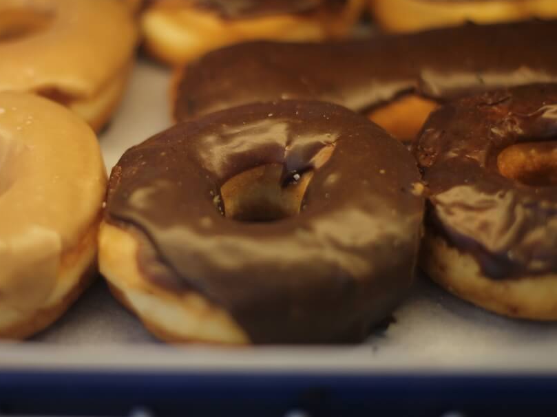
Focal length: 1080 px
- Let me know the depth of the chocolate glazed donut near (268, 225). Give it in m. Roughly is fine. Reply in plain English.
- Seen from the camera, the chocolate glazed donut near (268, 225) lies at a depth of 0.31 m.
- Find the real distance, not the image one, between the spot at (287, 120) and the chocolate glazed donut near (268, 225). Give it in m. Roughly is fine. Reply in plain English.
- The distance from the spot at (287, 120) to the chocolate glazed donut near (268, 225) is 0.05 m.
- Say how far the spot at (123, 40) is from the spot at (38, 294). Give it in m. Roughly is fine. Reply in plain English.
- The spot at (123, 40) and the spot at (38, 294) are 0.14 m apart.
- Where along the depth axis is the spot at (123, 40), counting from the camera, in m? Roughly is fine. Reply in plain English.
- The range from the camera to the spot at (123, 40) is 0.42 m.
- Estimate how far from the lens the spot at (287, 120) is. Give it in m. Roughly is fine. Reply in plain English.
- The scene depth at the spot at (287, 120) is 0.34 m.
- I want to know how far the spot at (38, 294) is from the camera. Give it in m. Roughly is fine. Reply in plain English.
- The z-distance from the camera to the spot at (38, 294) is 0.31 m.
